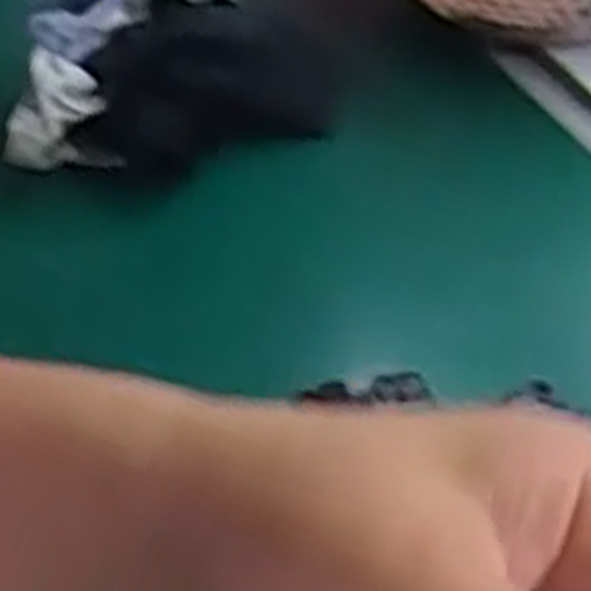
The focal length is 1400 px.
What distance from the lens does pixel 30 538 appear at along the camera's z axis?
31.3 cm

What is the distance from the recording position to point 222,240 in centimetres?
73.4

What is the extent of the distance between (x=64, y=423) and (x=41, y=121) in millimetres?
263

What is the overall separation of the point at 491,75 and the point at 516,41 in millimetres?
25

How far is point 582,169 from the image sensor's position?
1.952 feet

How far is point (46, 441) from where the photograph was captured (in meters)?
0.315

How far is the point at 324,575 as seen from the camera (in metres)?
0.258

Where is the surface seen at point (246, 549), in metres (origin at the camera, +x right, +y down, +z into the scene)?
(-0.010, 0.050, 0.273)

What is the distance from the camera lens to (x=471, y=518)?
0.259m

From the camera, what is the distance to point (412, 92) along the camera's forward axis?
670 millimetres

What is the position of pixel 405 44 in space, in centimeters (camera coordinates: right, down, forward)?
(5.2, -11.8, 66.9)

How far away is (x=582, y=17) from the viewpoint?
0.599 meters

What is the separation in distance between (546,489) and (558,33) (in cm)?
38.1

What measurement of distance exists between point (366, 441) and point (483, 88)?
39.5cm

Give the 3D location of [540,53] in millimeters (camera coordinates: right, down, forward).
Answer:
(110, -108, 626)

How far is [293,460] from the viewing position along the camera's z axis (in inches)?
10.86
